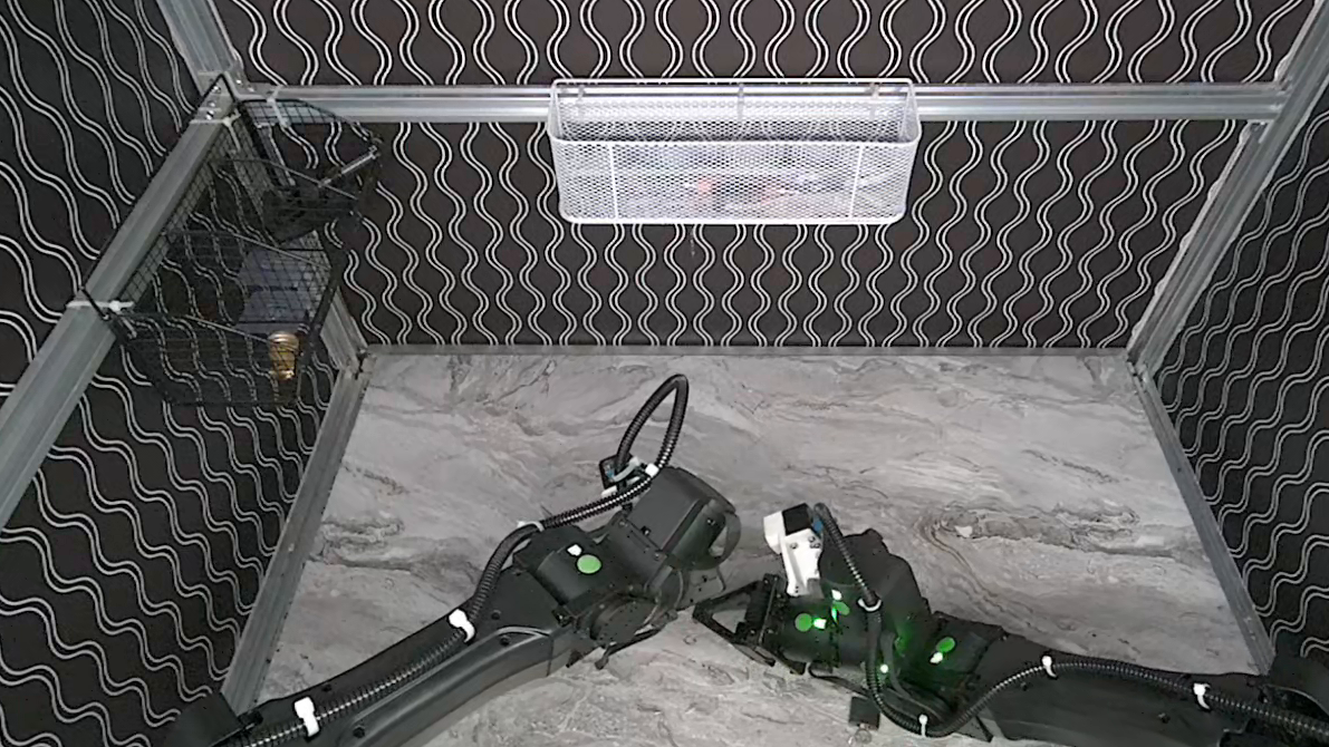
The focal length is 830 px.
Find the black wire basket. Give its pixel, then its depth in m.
(225, 300), 0.948 m
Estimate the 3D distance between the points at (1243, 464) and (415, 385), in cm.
109.9
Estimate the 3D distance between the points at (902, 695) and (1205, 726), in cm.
21.0
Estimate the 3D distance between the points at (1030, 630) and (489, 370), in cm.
79.7
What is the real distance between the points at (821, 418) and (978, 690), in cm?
59.3
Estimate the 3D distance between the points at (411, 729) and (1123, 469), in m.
0.96
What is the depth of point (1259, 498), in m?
1.00
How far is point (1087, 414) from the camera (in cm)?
115.8
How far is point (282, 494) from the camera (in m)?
1.09
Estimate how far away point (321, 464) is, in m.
1.15
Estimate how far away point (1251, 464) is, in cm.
101.9
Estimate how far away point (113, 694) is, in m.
0.77
